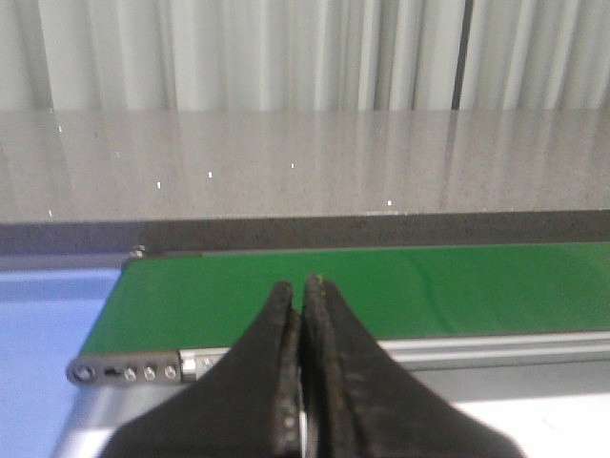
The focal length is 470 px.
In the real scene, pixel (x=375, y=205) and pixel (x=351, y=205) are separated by 2.9 centimetres, point to point.
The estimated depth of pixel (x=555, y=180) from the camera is 66.4 centimetres.
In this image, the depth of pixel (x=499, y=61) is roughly 116.1 centimetres.
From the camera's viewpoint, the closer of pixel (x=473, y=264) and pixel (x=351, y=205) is pixel (x=473, y=264).
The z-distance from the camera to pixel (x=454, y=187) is 63.3 centimetres.
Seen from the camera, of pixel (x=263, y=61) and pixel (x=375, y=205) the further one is pixel (x=263, y=61).
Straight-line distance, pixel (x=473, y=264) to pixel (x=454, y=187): 17.5 centimetres.
